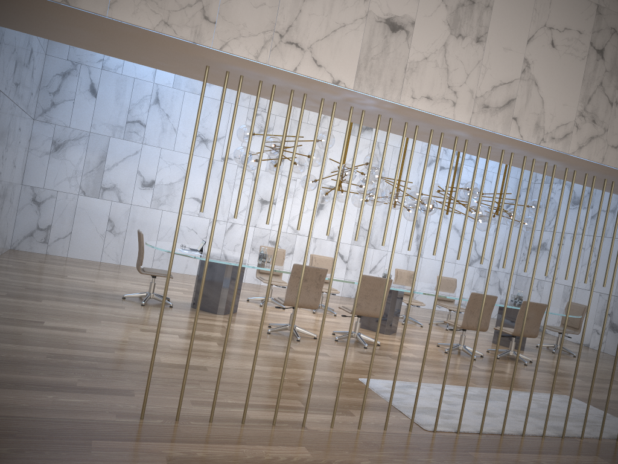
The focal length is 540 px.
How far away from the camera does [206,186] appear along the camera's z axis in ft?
12.1

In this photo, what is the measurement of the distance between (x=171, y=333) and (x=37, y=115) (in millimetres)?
6335

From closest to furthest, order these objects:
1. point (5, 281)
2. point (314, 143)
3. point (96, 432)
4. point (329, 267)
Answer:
point (96, 432) → point (314, 143) → point (5, 281) → point (329, 267)

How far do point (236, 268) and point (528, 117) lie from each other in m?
4.81

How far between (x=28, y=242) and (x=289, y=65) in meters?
8.63

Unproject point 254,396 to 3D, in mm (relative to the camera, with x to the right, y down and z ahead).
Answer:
(-461, 1399, 4569)

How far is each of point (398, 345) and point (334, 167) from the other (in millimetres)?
5410

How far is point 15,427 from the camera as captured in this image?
3.21 metres

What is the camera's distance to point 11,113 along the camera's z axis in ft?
26.3

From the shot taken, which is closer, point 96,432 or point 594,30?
point 96,432

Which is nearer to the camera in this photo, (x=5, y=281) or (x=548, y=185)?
(x=5, y=281)

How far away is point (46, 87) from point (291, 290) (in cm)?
668

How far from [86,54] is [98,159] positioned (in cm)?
202

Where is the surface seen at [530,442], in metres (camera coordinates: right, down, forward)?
(1.95, 1.86, 4.73)

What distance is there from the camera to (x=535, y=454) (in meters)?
4.46

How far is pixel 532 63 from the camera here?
4.23m

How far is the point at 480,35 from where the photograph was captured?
4.04 meters

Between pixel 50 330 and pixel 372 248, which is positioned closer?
pixel 50 330

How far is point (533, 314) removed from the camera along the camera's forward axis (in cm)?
843

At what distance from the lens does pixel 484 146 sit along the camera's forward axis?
15.6 feet

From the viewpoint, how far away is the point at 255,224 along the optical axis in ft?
38.7

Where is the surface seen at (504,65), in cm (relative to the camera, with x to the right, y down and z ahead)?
(151, -129, 414)

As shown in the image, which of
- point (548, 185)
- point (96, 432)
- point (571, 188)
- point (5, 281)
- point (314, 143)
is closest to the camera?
point (96, 432)
